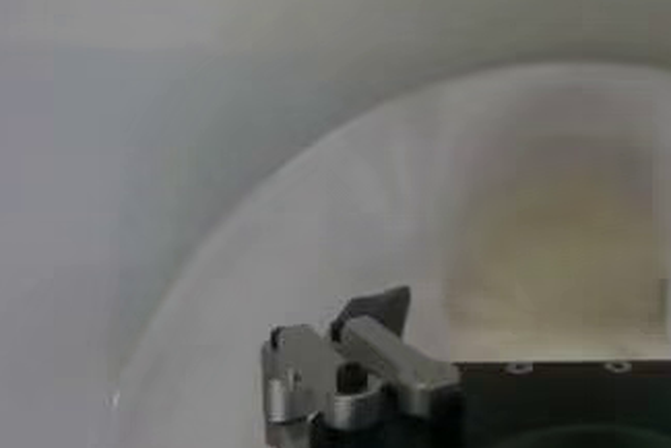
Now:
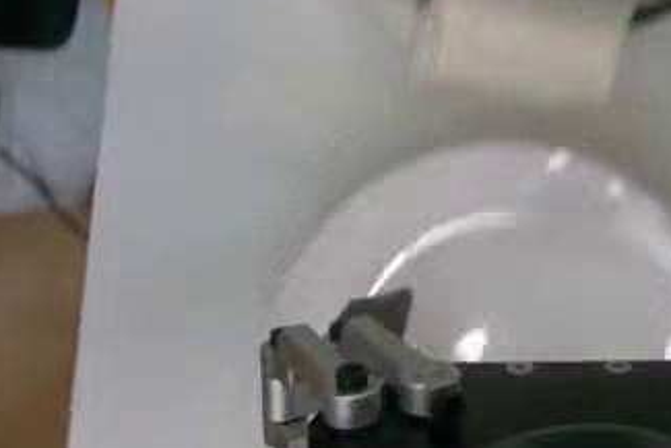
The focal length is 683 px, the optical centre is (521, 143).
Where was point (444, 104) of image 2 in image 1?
out of view
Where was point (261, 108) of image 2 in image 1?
[84, 15]
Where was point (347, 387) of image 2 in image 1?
on the gripper
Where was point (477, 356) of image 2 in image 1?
out of view
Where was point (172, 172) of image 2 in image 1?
out of view
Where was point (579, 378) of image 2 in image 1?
on the gripper
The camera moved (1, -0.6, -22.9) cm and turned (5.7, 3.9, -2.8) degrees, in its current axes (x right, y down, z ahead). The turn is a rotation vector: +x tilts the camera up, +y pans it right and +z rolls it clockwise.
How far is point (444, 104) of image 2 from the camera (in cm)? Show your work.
Same point in image 1: out of view, so can't triangulate
Estimated depth ≈ 47.7 cm
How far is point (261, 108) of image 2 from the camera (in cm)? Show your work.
Same point in image 1: (84, 15)
Lens distortion: small
Without the rotation = (84, 15) rotated by (-5.7, -3.9, 2.8) degrees = (28, 57)
Parallax in x = 28 − 261 = -233 px
Pixels from centre = 28 − 521 = -493 px
Depth = (focal length × move right − pixels from centre × move ahead) ÷ parallax = (683 × 1 − (-493) × (-22.9)) ÷ (-233) = (683 − 11289.7) ÷ (-233) = -10606.7 ÷ (-233) = 45.5 cm
